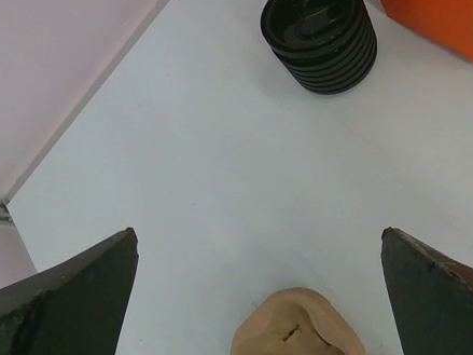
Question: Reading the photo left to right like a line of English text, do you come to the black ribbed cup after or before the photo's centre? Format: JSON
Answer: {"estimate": "after"}

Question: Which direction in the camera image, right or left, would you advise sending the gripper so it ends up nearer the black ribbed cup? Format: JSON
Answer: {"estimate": "right"}

